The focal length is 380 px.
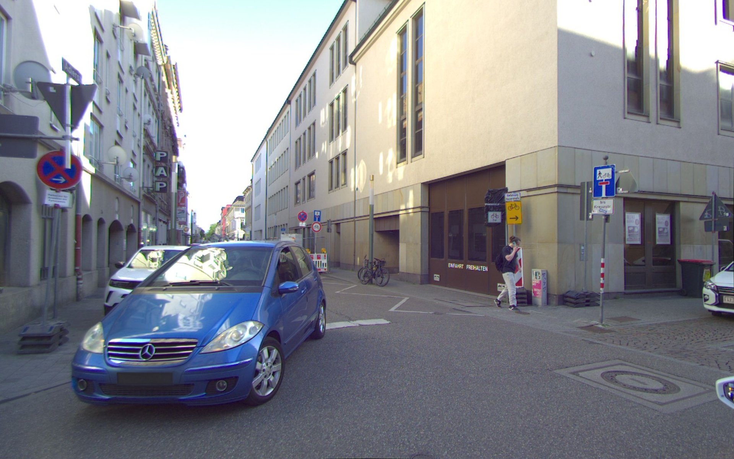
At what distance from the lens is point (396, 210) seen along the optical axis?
57.5ft

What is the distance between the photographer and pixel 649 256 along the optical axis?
444 inches

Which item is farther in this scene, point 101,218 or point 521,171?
point 101,218

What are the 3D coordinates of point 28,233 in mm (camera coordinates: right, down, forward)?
(-6821, 32, 7523)

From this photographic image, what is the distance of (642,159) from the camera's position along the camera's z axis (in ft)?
36.0

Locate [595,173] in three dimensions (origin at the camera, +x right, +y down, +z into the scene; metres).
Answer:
(4.71, -1.18, 7.85)

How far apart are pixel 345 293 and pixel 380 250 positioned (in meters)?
9.09

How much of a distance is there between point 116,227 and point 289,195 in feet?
76.9

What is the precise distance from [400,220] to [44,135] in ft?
41.3

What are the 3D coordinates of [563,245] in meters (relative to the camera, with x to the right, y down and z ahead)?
(5.07, 0.33, 9.86)

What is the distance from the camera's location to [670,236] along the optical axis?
37.9 feet

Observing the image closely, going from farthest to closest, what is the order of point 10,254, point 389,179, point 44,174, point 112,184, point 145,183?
point 145,183
point 389,179
point 112,184
point 10,254
point 44,174

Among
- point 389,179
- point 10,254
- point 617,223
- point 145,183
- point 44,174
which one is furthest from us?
point 145,183

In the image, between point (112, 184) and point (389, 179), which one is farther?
point (389, 179)

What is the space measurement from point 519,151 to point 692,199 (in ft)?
19.7

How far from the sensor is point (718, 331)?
6.92 m

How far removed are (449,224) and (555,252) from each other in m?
7.32

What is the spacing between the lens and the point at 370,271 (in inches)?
617

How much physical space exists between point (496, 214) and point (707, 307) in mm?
5073

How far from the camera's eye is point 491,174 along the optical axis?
1252 cm

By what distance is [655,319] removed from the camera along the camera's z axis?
7.89 m

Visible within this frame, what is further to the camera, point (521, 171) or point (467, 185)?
point (467, 185)

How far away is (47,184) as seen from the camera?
5.76 metres
